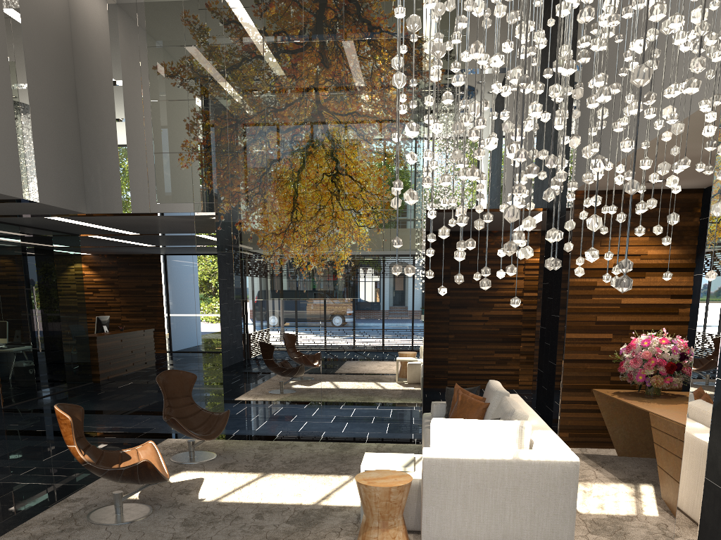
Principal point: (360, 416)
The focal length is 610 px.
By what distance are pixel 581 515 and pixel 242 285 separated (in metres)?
4.70

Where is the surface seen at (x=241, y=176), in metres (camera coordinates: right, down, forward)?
(-1.40, -2.80, 7.10)

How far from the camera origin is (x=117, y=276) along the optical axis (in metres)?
17.3

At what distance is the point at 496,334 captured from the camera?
10944 mm

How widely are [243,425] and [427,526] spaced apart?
4.51 metres

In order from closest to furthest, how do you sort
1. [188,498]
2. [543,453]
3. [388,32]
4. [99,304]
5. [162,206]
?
1. [543,453]
2. [188,498]
3. [388,32]
4. [162,206]
5. [99,304]

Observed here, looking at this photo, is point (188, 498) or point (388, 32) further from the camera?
point (388, 32)

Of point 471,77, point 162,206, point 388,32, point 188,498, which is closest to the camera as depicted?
point 188,498

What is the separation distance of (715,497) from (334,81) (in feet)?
19.4

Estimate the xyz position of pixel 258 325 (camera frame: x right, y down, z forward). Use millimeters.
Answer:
(-1403, -1249, 8370)

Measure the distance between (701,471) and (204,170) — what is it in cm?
617

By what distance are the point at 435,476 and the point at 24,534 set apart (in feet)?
9.94

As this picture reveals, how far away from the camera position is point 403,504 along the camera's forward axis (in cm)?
407

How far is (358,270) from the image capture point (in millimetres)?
8091

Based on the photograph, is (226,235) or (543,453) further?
(226,235)

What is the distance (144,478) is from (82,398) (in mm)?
6379

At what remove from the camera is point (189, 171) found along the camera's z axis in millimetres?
7146

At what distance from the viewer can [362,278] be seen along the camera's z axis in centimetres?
811

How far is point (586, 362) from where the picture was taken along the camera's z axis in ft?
22.1

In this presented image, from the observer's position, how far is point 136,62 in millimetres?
7831

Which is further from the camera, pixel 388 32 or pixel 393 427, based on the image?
pixel 393 427

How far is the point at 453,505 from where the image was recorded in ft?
13.5

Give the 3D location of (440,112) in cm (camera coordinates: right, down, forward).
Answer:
(100, -381, 761)
